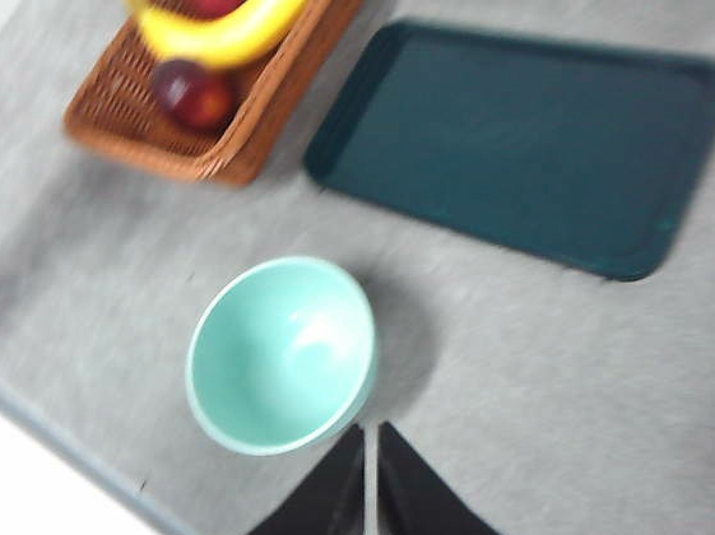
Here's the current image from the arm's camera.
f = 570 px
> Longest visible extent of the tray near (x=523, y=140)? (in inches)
about 10.5 inches
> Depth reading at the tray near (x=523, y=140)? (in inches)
about 15.4 inches
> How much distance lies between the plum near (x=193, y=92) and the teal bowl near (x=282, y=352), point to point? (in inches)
about 8.5 inches
